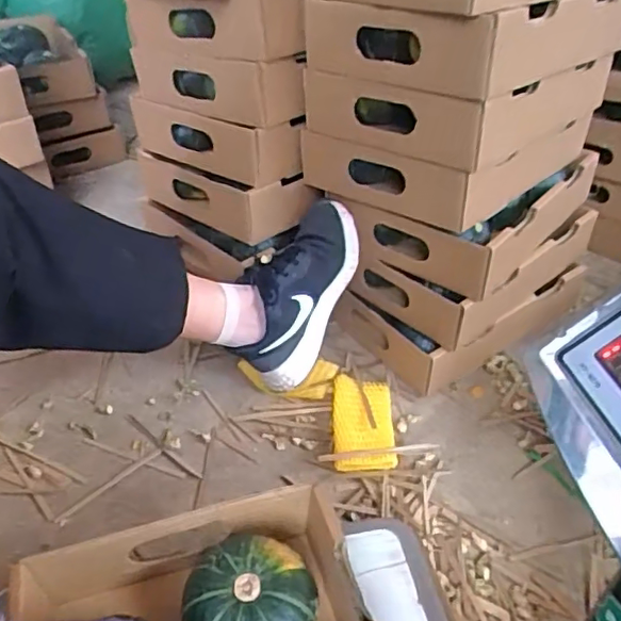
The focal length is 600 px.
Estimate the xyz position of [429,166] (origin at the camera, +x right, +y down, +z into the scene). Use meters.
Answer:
(0.119, -0.143, 0.600)

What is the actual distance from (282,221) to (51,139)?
23.75 inches

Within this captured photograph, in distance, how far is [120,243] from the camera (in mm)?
534

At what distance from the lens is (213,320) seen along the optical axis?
25.50 inches

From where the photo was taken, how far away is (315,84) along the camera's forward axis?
25.85 inches

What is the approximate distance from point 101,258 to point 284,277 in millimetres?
233

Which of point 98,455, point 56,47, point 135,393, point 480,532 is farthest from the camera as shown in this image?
point 56,47

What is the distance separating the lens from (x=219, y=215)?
0.736m

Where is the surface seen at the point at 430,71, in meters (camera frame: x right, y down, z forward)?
(0.110, -0.219, 0.553)

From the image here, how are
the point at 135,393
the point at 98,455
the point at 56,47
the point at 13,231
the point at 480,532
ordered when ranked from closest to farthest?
the point at 13,231, the point at 480,532, the point at 98,455, the point at 135,393, the point at 56,47

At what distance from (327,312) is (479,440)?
22.9 centimetres

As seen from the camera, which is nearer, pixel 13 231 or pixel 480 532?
pixel 13 231

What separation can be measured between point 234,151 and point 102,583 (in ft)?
1.516

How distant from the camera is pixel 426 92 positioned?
565mm

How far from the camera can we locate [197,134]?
2.373 ft

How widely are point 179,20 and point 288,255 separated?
0.946ft

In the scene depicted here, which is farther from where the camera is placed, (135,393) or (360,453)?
(135,393)

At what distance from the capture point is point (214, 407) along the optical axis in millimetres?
720

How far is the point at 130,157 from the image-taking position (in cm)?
115.5

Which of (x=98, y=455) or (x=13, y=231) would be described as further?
(x=98, y=455)

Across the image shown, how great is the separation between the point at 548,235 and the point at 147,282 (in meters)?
0.485

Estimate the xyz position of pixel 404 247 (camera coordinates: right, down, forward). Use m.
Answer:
(0.111, -0.075, 0.715)

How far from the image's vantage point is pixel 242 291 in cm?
67.9
